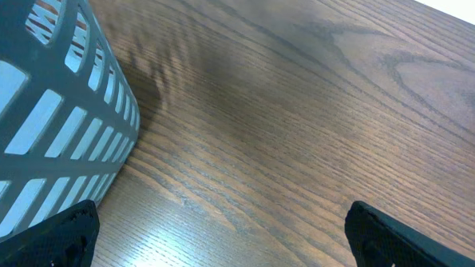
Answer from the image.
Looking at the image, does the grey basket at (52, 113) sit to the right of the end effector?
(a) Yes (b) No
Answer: (b)
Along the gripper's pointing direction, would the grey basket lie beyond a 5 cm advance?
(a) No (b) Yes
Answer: (a)
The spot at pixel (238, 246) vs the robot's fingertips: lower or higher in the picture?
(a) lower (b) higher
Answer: (a)
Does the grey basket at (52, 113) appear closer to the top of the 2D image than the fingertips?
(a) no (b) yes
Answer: (b)
